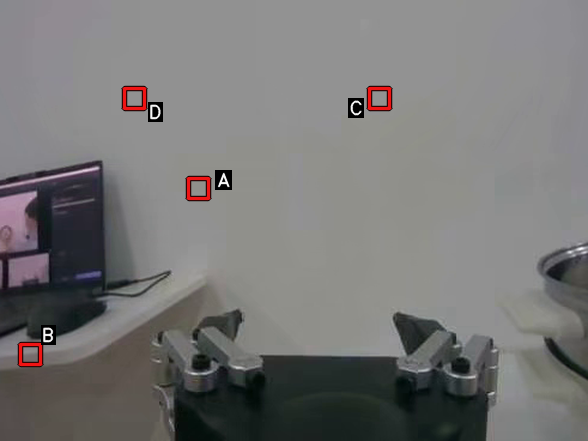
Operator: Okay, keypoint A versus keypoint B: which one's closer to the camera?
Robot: Keypoint B
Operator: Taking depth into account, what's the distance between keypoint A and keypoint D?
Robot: About 229 millimeters
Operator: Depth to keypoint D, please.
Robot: About 810 millimeters
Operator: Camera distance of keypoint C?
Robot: About 704 millimeters
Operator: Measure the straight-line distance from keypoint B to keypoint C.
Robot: About 638 millimeters
